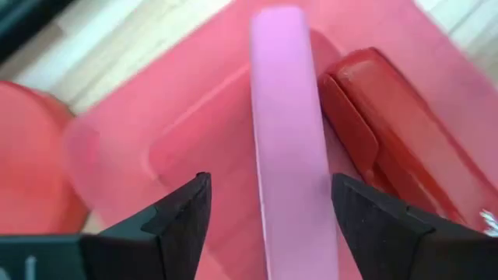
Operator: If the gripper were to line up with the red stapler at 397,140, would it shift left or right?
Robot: Right.
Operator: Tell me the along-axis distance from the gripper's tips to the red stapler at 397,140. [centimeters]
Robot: Around 2.2 cm.
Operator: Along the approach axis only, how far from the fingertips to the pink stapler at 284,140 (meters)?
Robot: Around 0.011 m.
